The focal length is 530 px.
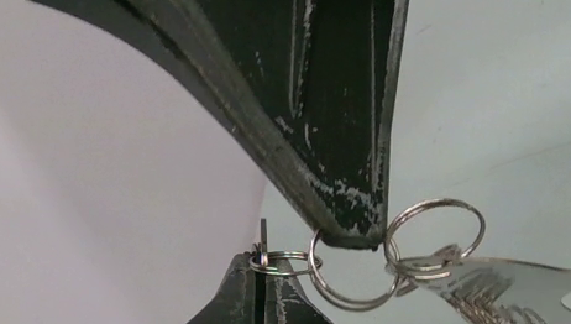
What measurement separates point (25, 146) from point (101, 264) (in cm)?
17.8

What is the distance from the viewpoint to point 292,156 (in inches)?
5.00

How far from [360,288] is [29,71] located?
502mm

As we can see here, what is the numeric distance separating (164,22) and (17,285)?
0.604 meters

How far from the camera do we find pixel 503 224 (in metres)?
0.423

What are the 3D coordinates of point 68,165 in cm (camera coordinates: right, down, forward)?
(-28.4, 0.5, 68.8)

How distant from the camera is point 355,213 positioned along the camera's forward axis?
127 mm

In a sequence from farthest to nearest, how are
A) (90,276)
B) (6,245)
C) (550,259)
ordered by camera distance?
1. (90,276)
2. (6,245)
3. (550,259)

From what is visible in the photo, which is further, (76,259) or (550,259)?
(76,259)

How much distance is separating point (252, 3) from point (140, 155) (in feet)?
2.088

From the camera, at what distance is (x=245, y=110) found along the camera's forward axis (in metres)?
0.128

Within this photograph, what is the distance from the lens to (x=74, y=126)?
27.65 inches

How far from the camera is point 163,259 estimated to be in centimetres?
72.5

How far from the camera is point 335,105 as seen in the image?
0.133 m

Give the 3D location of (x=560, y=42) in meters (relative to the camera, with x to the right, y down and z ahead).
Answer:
(0.222, -0.096, 0.442)

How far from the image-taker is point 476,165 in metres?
0.471

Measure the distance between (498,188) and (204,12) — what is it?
0.371 m

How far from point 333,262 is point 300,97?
1.621 feet

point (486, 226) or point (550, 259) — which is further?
point (486, 226)

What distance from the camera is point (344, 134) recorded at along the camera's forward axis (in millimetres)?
132

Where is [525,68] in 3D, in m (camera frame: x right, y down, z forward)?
(0.204, -0.078, 0.462)

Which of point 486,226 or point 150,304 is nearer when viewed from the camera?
point 486,226

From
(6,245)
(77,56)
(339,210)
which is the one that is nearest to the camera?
(339,210)
